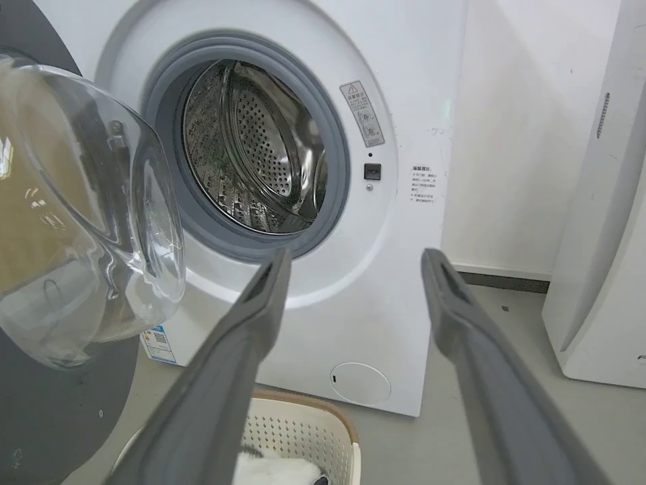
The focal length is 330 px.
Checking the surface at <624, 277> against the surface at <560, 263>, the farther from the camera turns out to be the surface at <560, 263>.
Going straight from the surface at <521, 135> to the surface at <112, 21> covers 82.7 cm.
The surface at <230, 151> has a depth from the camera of 88.0 cm.
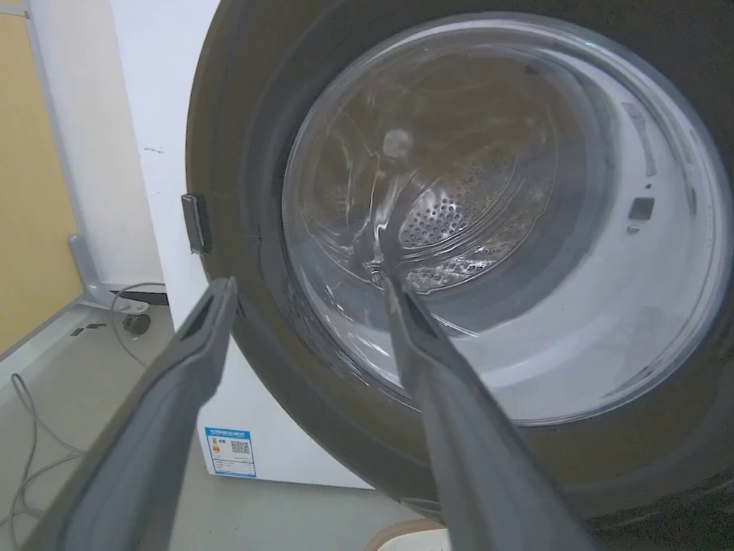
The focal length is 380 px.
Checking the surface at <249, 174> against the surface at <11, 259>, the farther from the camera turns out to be the surface at <11, 259>.
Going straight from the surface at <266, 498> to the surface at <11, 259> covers 74.7 cm.
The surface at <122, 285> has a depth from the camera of 99.8 cm.
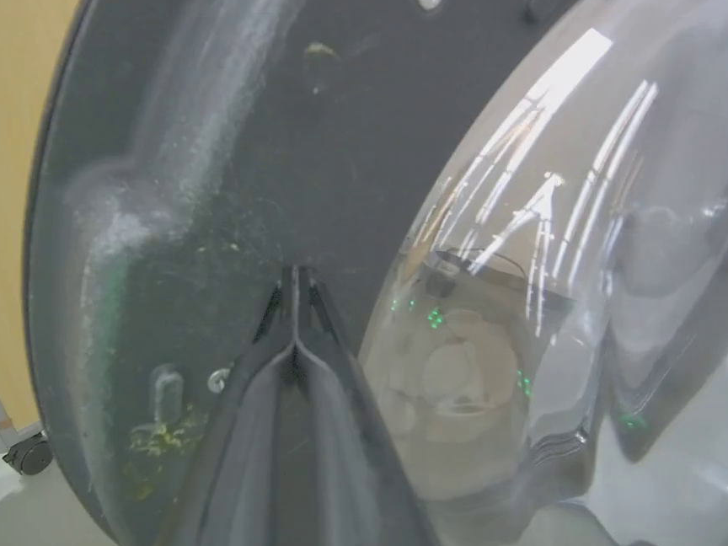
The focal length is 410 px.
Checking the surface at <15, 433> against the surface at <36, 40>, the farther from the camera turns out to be the surface at <15, 433>.
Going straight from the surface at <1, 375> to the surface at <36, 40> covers 49.2 cm.
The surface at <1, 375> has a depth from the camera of 55.4 cm.
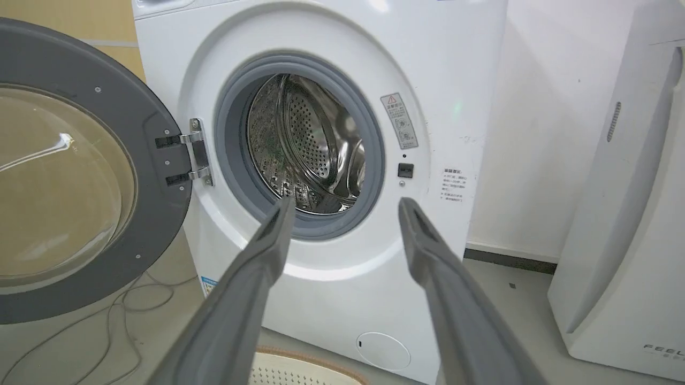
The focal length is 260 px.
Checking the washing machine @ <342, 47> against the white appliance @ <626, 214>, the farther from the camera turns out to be the white appliance.
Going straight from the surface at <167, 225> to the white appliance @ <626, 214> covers 86.2 cm.
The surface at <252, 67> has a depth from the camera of 42.6 cm.
